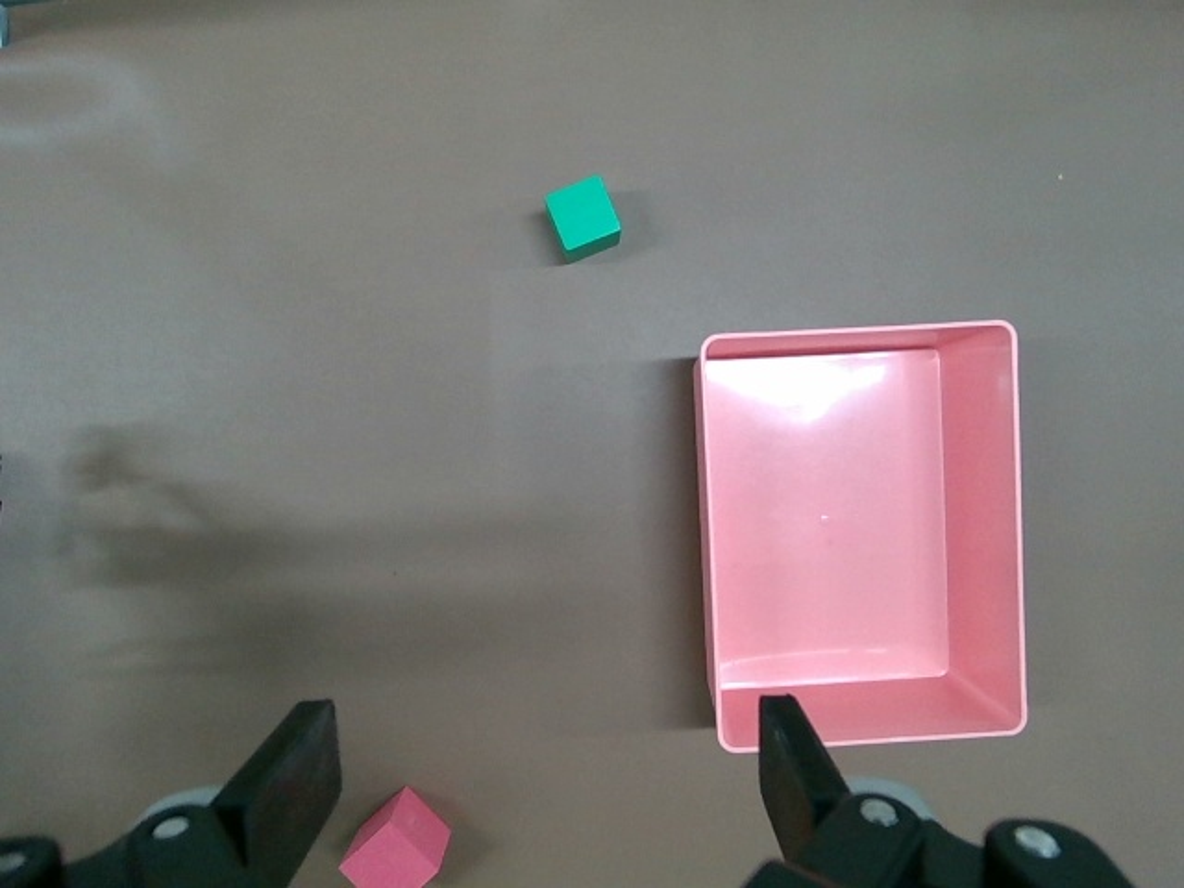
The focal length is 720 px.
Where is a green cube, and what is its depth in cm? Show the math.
Location: (583, 217)
Opposite edges: (571, 185), (597, 252)
Apparent size = sqrt((597 - 571)**2 + (252 - 185)**2) = 72 px
Actual size ~ 5.8 cm
Distance from the camera = focal length * actual size / apparent size = 720 * 5.8 / 72 = 58.0 cm
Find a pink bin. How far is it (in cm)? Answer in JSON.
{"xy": [861, 337], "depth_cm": 57.4}
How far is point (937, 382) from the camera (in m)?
0.64
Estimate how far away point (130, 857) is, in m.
0.10
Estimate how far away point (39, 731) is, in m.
0.65
